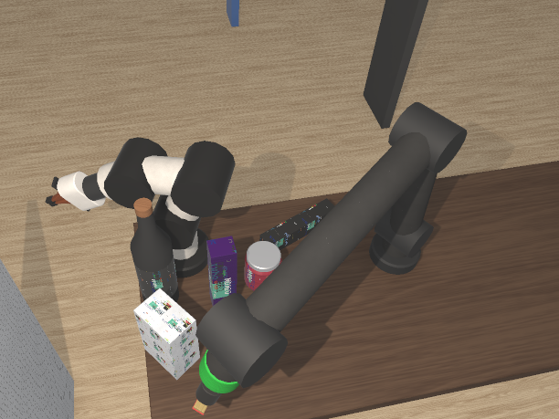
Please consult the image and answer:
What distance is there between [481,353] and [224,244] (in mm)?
565

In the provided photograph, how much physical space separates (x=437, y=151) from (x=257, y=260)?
0.422m

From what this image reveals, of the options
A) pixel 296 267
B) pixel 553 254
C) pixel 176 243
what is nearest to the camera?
pixel 296 267

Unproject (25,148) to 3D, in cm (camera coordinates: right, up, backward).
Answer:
(-124.9, 30.0, -250.5)

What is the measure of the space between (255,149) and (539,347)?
1.741m

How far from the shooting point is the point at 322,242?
73.6 centimetres

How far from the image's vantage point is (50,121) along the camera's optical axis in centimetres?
263.6

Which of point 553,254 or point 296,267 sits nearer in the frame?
point 296,267

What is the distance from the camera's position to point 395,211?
1.049m

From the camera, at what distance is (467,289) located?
1.172 metres

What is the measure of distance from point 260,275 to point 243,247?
14.5 centimetres

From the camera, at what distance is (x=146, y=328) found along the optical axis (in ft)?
3.001

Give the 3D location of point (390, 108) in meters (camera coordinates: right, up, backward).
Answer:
(0.551, 0.506, -2.661)

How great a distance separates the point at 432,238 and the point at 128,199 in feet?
2.307

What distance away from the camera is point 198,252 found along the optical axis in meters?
1.139

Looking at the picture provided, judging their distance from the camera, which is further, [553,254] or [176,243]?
[553,254]

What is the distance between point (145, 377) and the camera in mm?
1836

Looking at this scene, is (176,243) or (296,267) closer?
(296,267)

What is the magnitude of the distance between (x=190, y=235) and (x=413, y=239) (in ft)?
1.481

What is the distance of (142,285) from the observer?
3.327ft

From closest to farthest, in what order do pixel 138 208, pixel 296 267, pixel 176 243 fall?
pixel 296 267
pixel 138 208
pixel 176 243

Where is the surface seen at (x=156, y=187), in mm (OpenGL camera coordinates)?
(-230, 41, -968)

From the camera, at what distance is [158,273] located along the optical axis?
0.973 metres
